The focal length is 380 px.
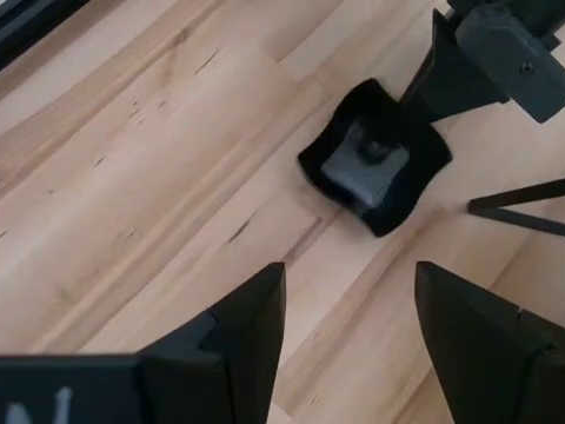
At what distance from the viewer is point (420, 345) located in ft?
0.959

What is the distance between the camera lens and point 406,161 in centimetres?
27.4

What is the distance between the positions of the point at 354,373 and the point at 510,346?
0.250 metres

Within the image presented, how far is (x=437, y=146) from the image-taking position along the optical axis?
273 mm

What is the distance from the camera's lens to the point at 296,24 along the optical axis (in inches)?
12.51

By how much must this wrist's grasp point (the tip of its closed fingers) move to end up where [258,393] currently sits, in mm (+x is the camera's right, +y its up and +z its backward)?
(-25, -16, 32)

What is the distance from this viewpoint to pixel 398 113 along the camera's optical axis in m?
0.265

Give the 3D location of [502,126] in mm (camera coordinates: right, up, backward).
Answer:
(196, 76, -323)

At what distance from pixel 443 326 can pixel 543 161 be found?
1.050ft

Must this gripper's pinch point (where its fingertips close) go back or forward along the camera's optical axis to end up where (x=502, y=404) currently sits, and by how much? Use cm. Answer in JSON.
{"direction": "back", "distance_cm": 4.7}

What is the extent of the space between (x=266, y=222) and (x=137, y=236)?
94 mm

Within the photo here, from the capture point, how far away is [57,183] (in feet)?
0.939

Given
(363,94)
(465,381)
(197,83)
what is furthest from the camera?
(197,83)

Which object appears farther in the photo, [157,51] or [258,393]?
[157,51]

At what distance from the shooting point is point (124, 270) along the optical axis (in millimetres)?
282

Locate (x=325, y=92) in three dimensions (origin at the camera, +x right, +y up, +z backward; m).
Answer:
(0.036, 0.098, -0.313)

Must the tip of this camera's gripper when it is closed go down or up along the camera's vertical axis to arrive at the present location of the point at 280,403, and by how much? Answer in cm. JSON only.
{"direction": "down", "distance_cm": 12.0}

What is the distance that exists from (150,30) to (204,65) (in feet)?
0.161

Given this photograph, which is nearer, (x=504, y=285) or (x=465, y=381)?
(x=465, y=381)

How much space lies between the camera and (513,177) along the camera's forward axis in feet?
1.042

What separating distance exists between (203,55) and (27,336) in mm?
237

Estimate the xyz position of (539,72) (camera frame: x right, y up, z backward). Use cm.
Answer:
(11.1, 6.0, -15.4)

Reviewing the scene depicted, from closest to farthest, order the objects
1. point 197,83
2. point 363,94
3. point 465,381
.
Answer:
point 465,381 → point 363,94 → point 197,83

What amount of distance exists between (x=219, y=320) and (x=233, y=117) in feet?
0.826

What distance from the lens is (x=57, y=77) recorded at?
0.296 m

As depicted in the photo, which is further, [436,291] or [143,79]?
[143,79]

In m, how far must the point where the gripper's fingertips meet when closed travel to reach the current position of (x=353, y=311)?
0.196
